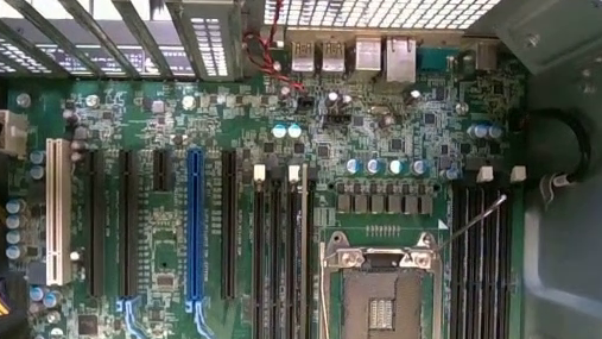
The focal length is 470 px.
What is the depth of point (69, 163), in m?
0.280
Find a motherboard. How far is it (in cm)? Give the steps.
Position in the image: (206, 230)
Opposite edges: (12, 270), (522, 232)
Size in pixels = √((522 - 12)² + (270 - 232)²) = 511 px
Actual size ≈ 31.8 cm
Distance from the camera = focal length × actual size / size in pixels = 470 × 31.8 / 511 = 29.2 cm
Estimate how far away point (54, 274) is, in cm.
27.1
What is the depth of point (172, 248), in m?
0.288
